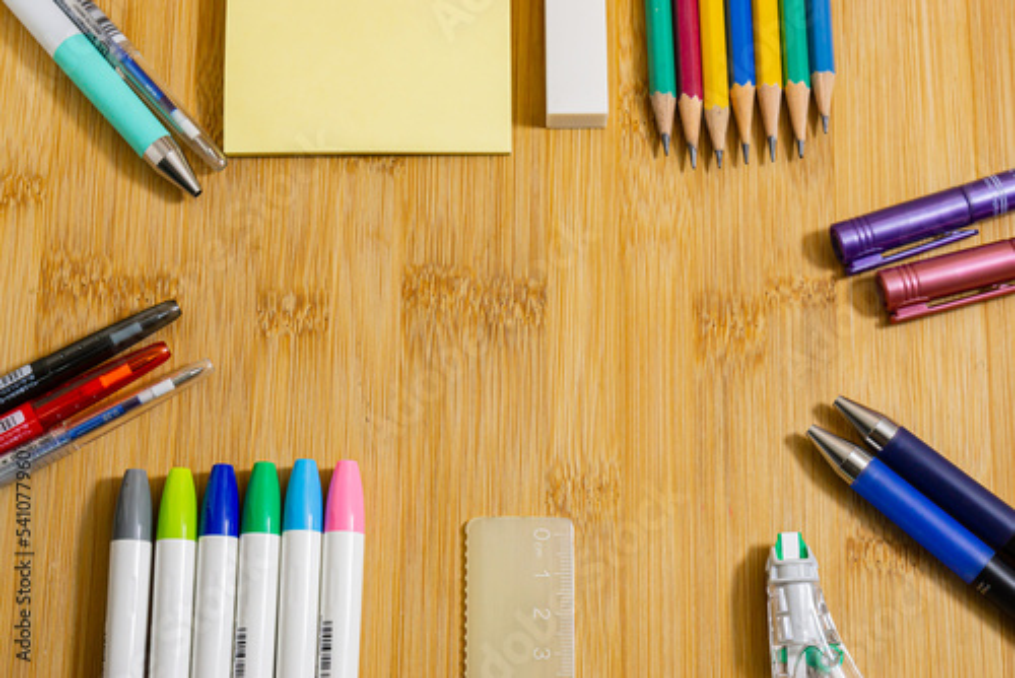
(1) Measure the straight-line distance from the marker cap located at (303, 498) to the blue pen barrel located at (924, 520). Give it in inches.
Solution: Around 6.2 inches
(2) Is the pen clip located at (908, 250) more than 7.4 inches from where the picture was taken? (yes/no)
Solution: Yes
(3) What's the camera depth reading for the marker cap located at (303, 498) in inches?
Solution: Around 13.5 inches
